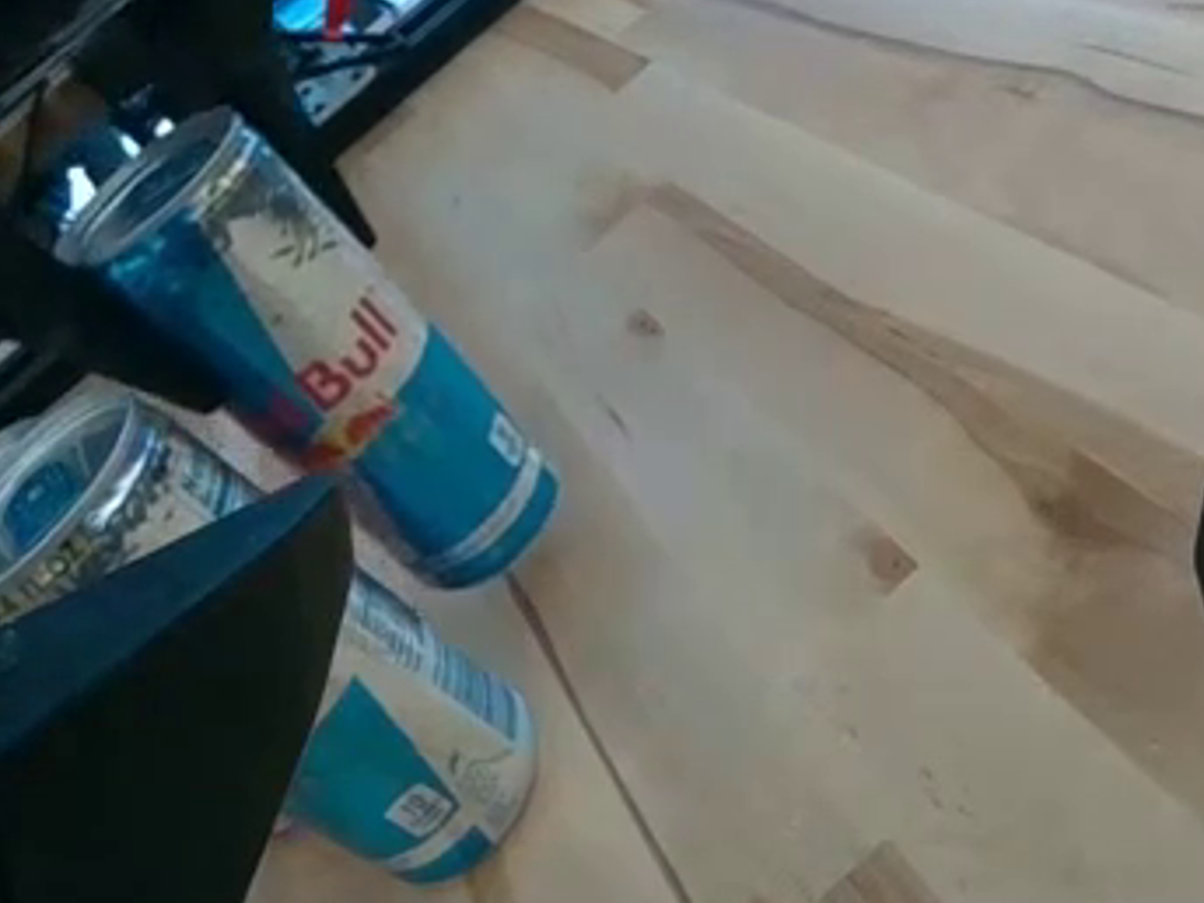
Would you mind estimating how wide the silver-and-blue drink can at x=208, y=232 is (cm)?
4.7 centimeters.

How long is the silver-and-blue drink can at x=208, y=232, as best you can tell (cm)?
13.6 centimeters.

Tell me the distance from the camera to the silver-and-blue drink can at x=208, y=232. In cm, please.
24.4 centimeters.

